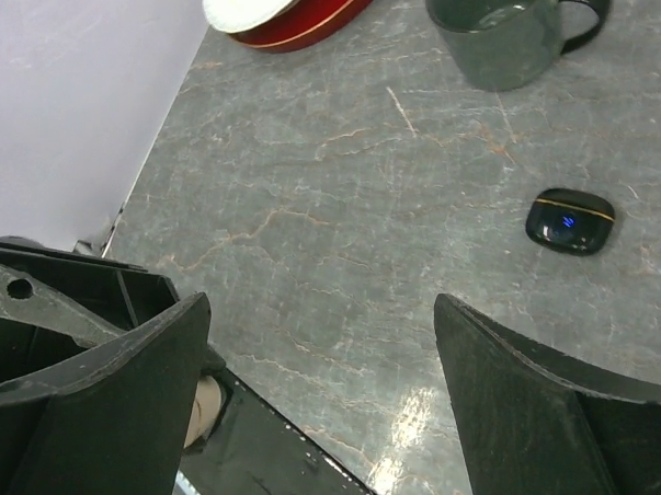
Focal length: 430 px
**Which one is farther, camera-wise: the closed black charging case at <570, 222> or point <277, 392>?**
Point <277, 392>

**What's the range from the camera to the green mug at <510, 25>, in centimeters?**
29cm

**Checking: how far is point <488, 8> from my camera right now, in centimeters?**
36cm

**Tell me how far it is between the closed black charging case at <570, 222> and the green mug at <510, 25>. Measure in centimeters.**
14cm

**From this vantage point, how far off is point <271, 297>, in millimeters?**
443mm

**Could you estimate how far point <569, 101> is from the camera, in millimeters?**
335mm

